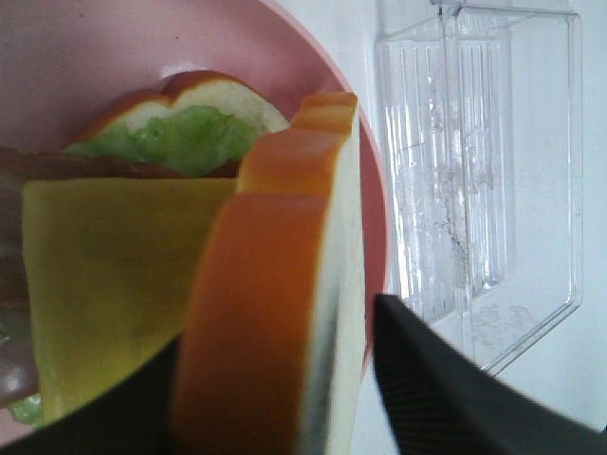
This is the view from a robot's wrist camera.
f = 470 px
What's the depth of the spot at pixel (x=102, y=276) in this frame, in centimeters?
Approximately 12.3 cm.
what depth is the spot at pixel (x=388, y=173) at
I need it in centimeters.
Maybe 25.6 cm.
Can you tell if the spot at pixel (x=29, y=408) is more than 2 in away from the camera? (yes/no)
yes
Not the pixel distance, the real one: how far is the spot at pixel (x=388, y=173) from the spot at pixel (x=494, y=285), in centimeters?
14.5 cm
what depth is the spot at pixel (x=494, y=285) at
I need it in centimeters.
Approximately 34.0 cm.
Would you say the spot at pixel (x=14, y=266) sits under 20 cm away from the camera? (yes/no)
yes
